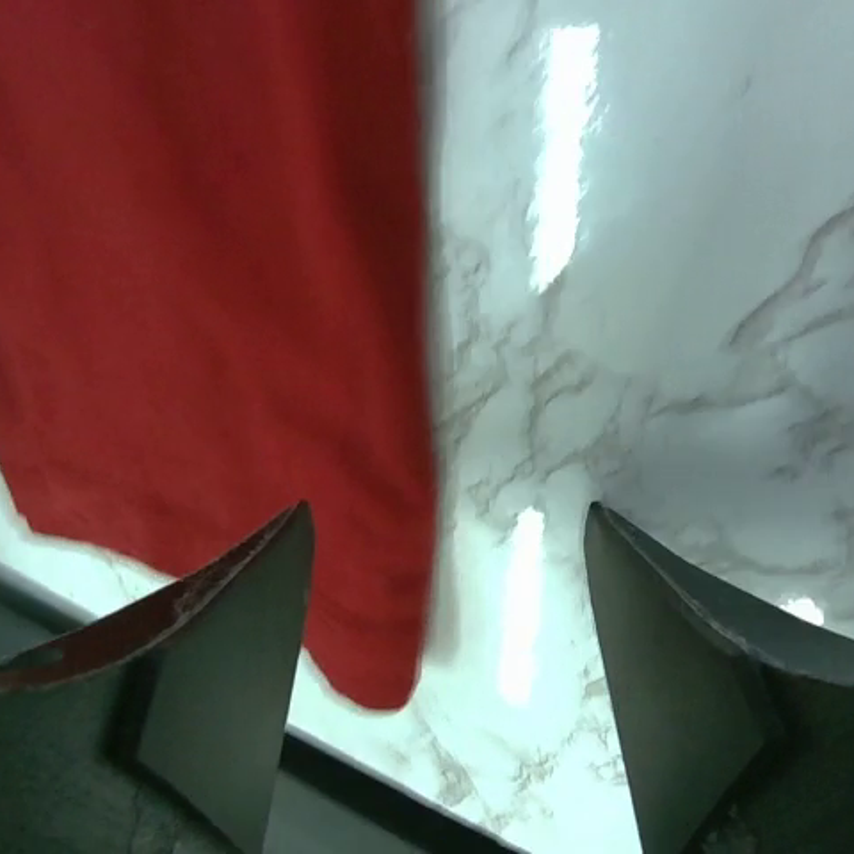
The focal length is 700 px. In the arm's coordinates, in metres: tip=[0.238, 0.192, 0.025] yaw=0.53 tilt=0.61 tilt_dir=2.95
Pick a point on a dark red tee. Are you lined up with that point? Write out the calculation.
Dark red tee: at (159, 209)
Spot straight below the gripper: (482, 488)
Offset right in the image ~ -0.078 m
Offset up in the image ~ 0.059 m
Image right, in the arm's axes = (cos(yaw), sin(yaw)) = (cos(0.53), sin(0.53)) = (0.863, 0.506)
Image up, in the arm's axes = (-sin(yaw), cos(yaw)) = (-0.506, 0.863)
Move = offset right * image right + offset up * image up = -0.078 * (0.863, 0.506) + 0.059 * (-0.506, 0.863) = (-0.097, 0.011) m
Goal = tip + move = (0.238, 0.192) + (-0.097, 0.011) = (0.141, 0.203) m
Distance to move = sqrt((-0.097)**2 + 0.011**2) = 0.098 m
Lined up (within 0.02 m)? 0.098 >= 0.02, so no
